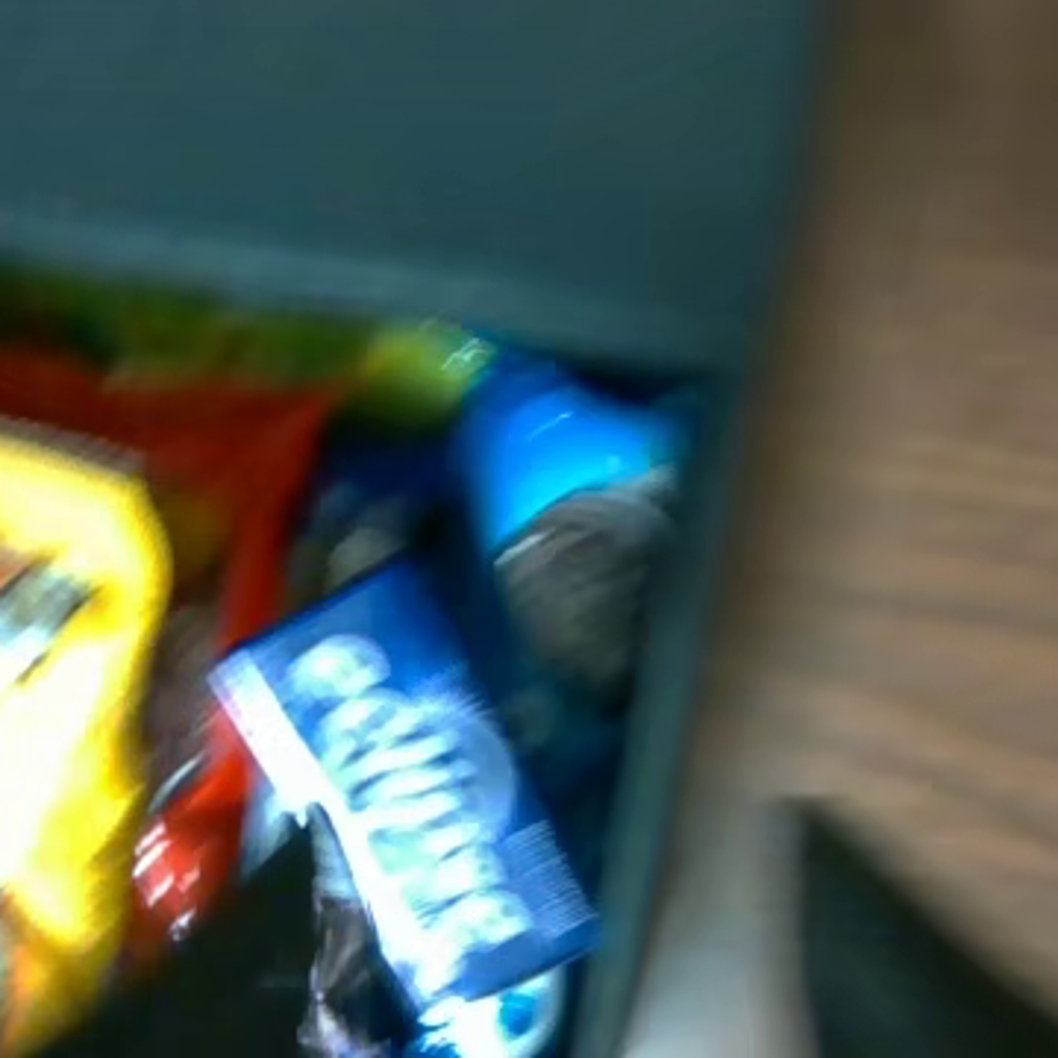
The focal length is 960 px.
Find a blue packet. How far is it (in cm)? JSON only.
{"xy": [357, 706], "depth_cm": 16.1}
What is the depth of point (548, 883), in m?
0.16
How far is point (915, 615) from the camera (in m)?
0.21
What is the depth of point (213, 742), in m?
0.18
